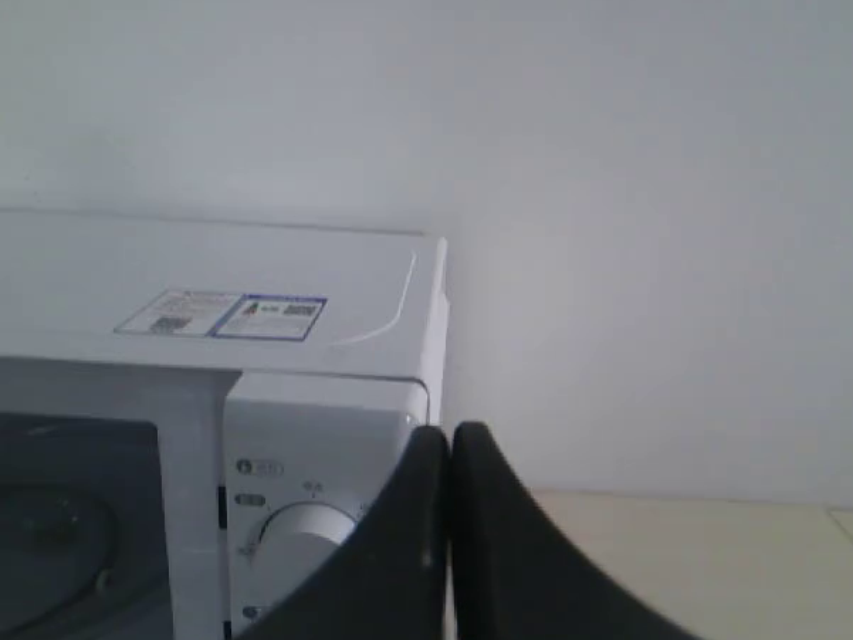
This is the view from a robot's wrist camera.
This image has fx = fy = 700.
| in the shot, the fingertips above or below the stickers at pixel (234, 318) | below |
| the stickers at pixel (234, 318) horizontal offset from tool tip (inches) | left: 4.3 |
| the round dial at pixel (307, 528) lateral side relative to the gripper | left |
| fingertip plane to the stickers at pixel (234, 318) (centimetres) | 23.2 |
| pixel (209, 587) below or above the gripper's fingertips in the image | below |
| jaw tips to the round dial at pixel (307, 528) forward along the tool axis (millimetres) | 129 |
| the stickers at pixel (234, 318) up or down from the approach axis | down |
